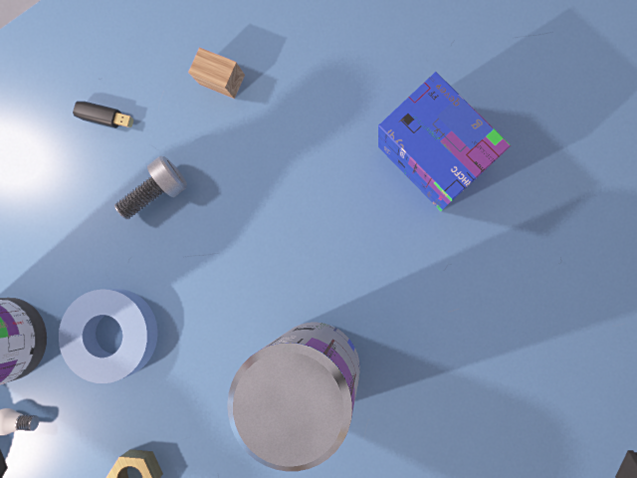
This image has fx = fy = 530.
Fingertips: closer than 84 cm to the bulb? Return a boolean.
True

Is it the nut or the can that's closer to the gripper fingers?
The can.

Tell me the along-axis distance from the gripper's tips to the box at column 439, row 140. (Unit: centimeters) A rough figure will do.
26 cm.

